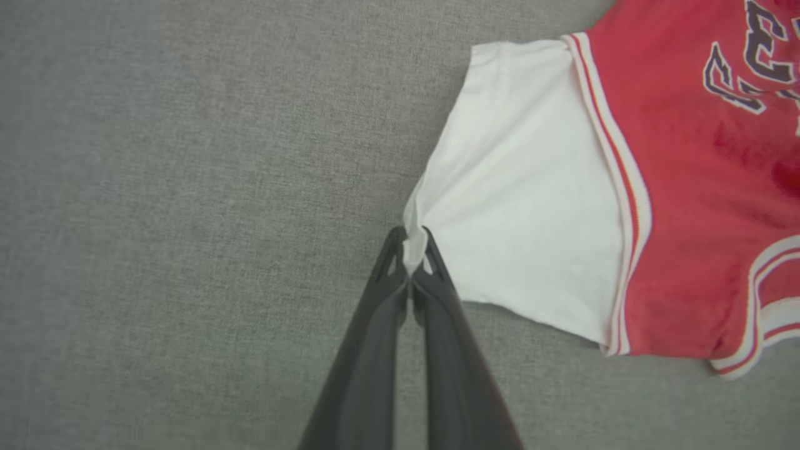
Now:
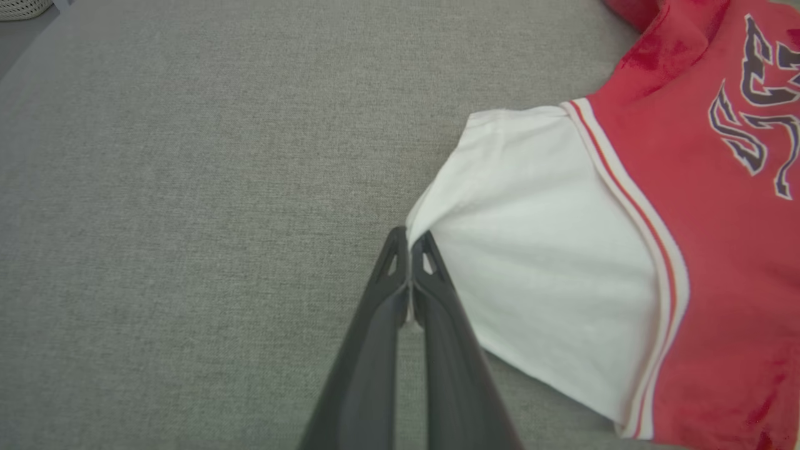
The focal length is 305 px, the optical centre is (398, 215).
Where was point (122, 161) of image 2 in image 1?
[185, 64]
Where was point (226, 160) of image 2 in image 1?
[305, 80]
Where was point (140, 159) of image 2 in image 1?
[206, 64]
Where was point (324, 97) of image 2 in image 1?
[410, 24]
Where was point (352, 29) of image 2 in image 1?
out of view
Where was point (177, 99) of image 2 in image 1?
out of view
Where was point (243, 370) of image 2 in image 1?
[329, 297]
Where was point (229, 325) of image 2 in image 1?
[315, 253]
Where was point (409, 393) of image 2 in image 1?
[480, 332]
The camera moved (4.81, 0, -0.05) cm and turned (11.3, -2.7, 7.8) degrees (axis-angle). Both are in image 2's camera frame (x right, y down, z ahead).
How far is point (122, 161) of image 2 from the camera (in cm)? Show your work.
Match in image 1: (185, 64)
Lens distortion: too large to triangulate
Depth: about 16.6 cm
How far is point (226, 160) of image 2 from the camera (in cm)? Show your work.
Match in image 1: (305, 80)
Lens distortion: small
Corrected for the turn = (305, 80) rotated by (-11.3, 2.7, -7.8) degrees = (313, 160)
Shift in x = 313 - 226 = 87 px
Pixels from centre = 313 - 398 = -85 px
Depth = (focal length * move right - pixels from centre * move ahead) / shift = (305 * 4.81 - (-85) * (-0.05)) / 87 = (1467.05 - 4.25) / 87 = 1462.8 / 87 = 16.8 cm
